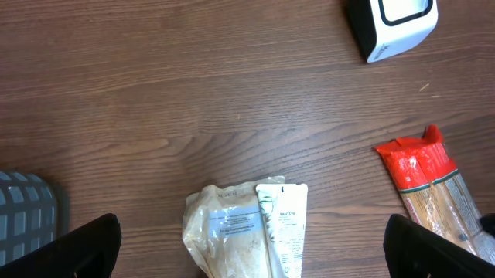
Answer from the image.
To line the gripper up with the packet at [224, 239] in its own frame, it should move 1.2 in to the left and 7.4 in down.
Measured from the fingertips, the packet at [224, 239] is 9.9 in away.
